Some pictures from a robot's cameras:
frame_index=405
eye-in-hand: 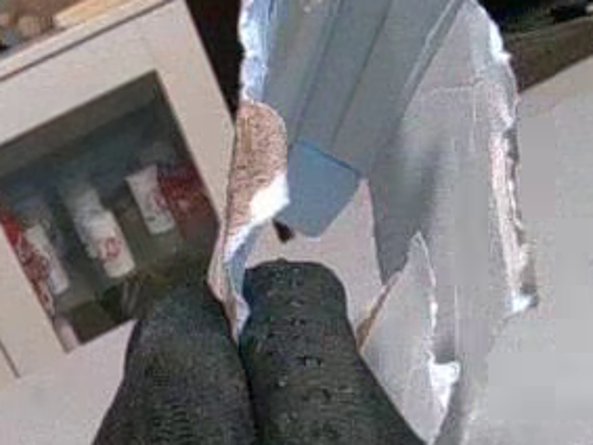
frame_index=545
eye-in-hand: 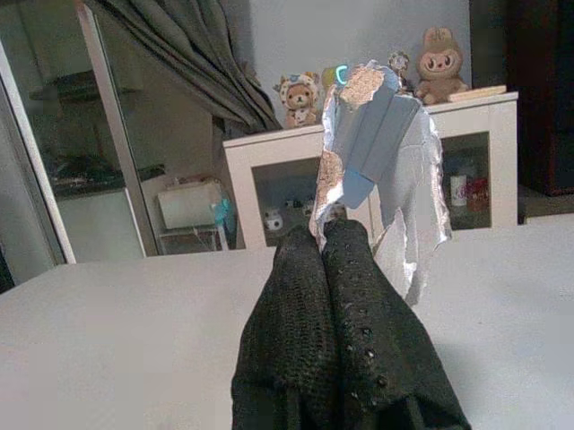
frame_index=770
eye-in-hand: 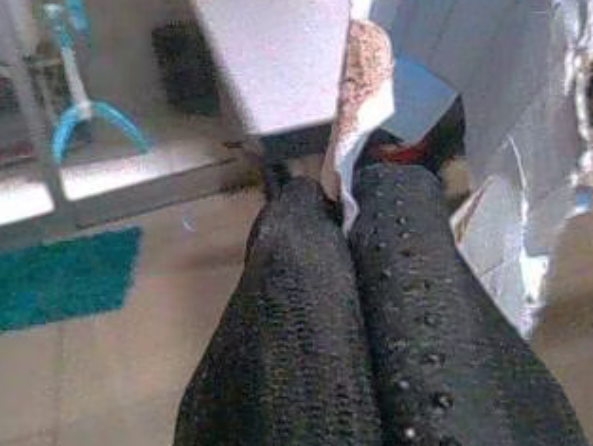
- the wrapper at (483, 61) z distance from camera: 13.6 centimetres.
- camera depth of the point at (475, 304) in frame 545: 35.8 centimetres.
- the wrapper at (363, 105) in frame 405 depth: 14.4 centimetres.
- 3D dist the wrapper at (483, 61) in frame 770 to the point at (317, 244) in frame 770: 7.6 centimetres.
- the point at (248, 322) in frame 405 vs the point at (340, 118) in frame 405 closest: The point at (248, 322) in frame 405.
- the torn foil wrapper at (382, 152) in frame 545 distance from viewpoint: 13.7 centimetres.
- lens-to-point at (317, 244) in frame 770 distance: 7.4 centimetres.
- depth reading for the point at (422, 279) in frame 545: 11.8 centimetres.
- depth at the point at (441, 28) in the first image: 13.3 centimetres.
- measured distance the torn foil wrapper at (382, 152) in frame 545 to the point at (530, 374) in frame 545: 23.4 centimetres.
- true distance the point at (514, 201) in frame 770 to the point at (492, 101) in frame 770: 1.9 centimetres.
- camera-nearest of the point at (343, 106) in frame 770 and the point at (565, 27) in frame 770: The point at (343, 106) in frame 770.
